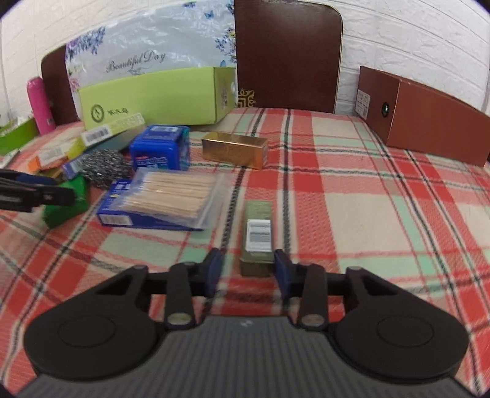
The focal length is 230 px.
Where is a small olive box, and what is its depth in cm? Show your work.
Position in the image: (257, 256)
Edge pixels: (242, 238), (272, 238)
Apparent span = 272 - 242 = 30 px
Physical span ≈ 1.9 cm
Distance from the camera = focal length · physical span / apparent span = 230 · 1.9 / 30 = 14.6 cm
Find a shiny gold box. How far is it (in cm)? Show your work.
Position in the image: (220, 147)
Edge pixels: (232, 163), (236, 135)
Apparent span = √((236 - 232)² + (163 - 135)²) = 28 px
Physical span ≈ 3.5 cm
Distance from the camera = focal length · physical span / apparent span = 230 · 3.5 / 28 = 28.8 cm
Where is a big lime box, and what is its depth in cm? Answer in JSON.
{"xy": [187, 95], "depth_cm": 30.4}
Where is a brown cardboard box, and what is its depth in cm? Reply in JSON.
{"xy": [410, 115], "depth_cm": 26.1}
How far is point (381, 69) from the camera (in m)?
0.374
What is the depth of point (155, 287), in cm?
8.5
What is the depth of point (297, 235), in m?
0.188
